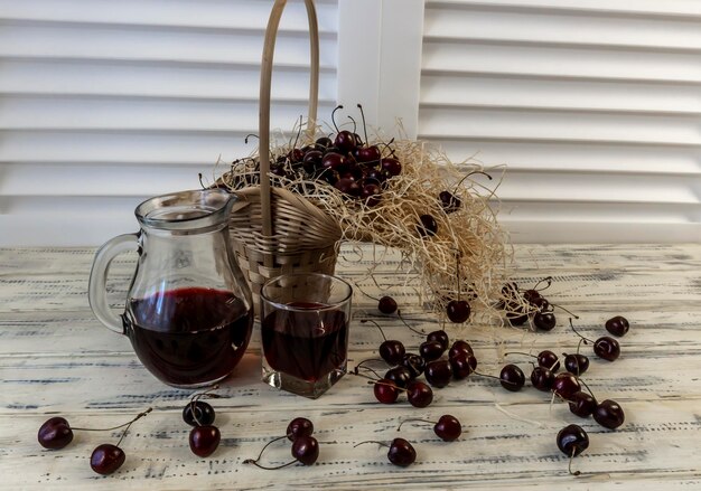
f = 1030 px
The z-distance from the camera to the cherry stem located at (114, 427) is 73.0 centimeters.
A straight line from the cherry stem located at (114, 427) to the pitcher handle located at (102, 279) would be 11.2 centimeters long.
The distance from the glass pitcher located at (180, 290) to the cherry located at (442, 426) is 21.6 centimeters.
